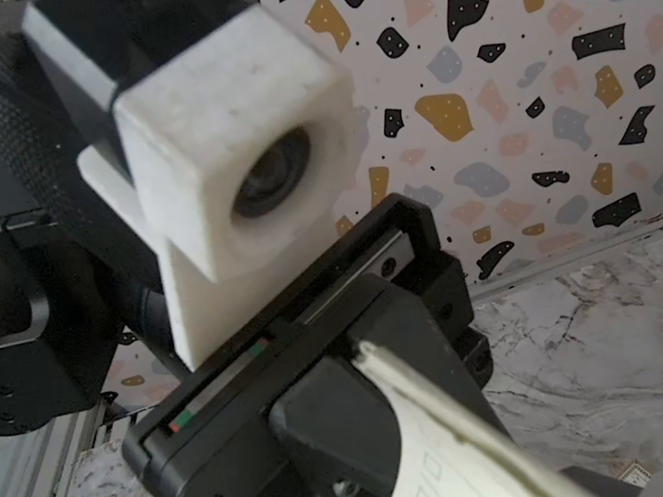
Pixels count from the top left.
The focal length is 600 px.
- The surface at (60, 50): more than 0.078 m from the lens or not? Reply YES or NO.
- YES
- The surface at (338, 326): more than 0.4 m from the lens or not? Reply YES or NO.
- NO
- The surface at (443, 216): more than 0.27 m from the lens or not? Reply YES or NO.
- YES
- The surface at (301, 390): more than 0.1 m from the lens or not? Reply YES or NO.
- YES
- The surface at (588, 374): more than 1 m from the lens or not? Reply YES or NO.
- NO
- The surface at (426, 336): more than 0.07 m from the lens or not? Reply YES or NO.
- YES
